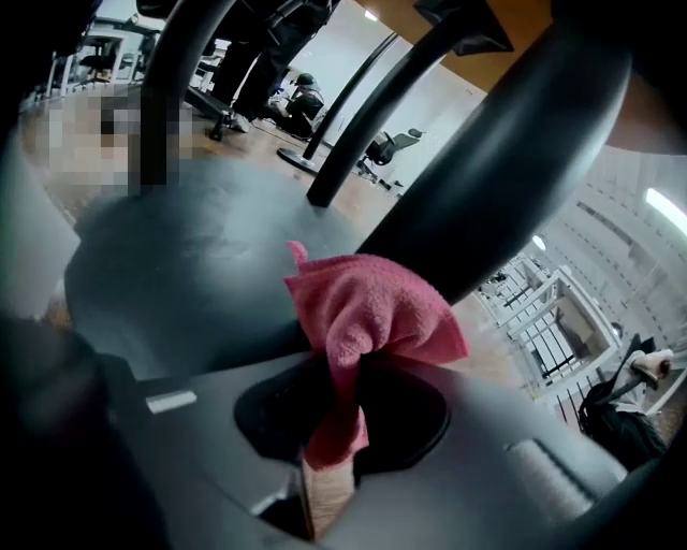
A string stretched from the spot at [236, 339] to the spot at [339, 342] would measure 0.109m.
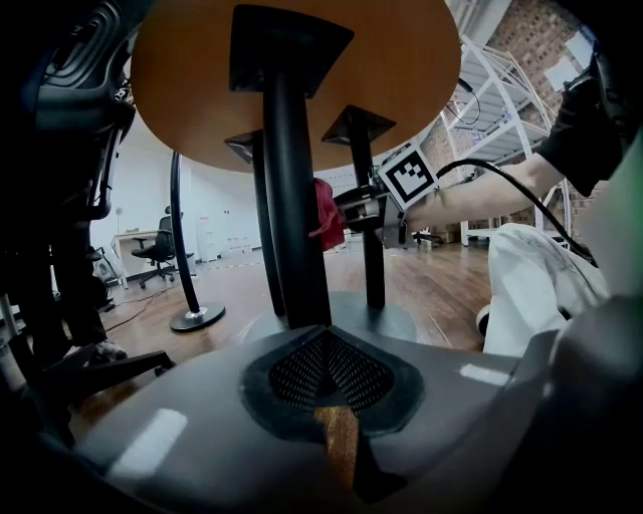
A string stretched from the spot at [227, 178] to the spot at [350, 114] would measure 4.798m.
